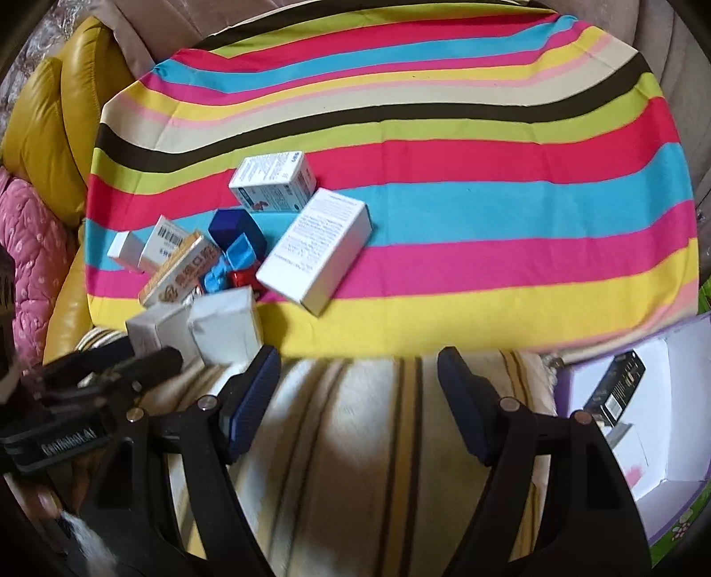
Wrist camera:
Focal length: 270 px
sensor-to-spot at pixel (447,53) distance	13.5 inches
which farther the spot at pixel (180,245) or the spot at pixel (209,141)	The spot at pixel (209,141)
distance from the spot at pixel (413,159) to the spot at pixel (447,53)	12.4 inches
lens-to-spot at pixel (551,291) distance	6.5 inches
